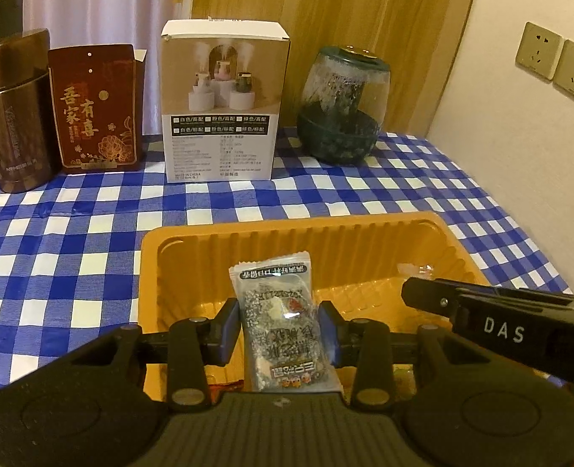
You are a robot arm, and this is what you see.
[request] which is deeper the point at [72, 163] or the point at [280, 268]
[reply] the point at [72, 163]
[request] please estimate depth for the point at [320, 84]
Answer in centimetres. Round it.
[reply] 39 cm
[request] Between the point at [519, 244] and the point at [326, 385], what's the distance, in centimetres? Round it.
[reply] 45 cm
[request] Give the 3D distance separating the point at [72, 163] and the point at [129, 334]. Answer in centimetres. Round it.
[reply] 36 cm
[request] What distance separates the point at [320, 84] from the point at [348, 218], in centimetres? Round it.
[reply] 23 cm
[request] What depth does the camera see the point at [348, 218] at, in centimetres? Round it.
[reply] 27 cm
